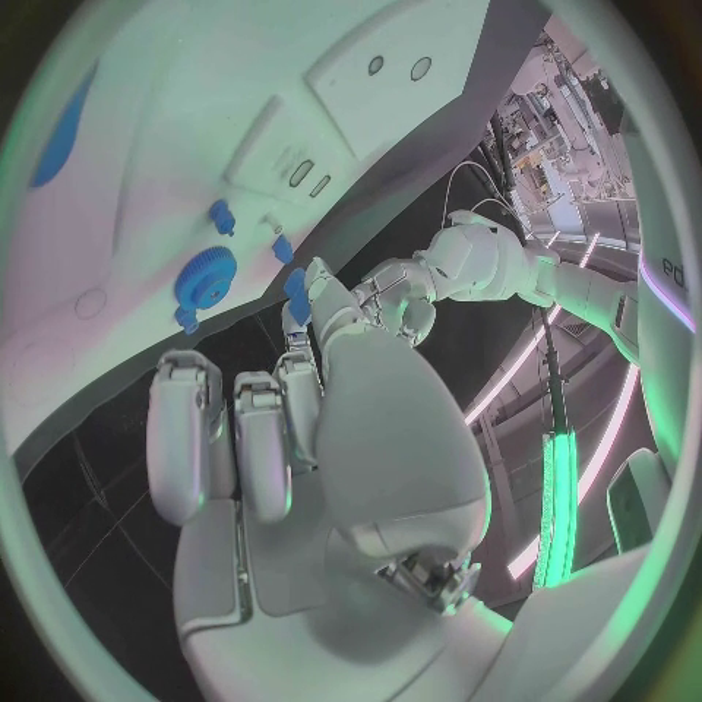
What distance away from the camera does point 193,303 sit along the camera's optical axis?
143 mm

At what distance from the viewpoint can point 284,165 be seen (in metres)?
0.11

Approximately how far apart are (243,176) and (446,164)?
51.7 cm

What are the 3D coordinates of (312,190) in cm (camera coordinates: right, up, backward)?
(-3.0, 12.1, -16.2)

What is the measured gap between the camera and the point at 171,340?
7.10 inches

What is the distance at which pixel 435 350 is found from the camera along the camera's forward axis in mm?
1067

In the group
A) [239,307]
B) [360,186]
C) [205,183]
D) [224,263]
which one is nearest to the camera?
[205,183]

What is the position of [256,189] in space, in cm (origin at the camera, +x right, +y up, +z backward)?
(-6.1, 9.0, -11.2)

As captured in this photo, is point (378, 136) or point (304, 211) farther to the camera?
point (304, 211)

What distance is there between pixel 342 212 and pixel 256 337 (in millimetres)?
649

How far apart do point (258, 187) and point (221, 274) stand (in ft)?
0.23

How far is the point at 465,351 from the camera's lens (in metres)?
1.09

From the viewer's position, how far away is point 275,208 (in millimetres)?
157

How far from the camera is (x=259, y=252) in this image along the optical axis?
201 mm

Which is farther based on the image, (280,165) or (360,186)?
(360,186)

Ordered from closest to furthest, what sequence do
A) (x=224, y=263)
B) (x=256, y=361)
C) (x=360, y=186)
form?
(x=224, y=263)
(x=360, y=186)
(x=256, y=361)

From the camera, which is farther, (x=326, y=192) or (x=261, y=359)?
(x=261, y=359)

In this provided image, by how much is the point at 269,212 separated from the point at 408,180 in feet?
1.05

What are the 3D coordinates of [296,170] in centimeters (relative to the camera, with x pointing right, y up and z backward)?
(-3.6, 11.0, -12.4)

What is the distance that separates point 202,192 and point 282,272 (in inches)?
9.30

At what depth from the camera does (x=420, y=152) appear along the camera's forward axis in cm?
24.1

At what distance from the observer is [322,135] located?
109 millimetres

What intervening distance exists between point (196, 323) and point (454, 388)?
129.6 centimetres
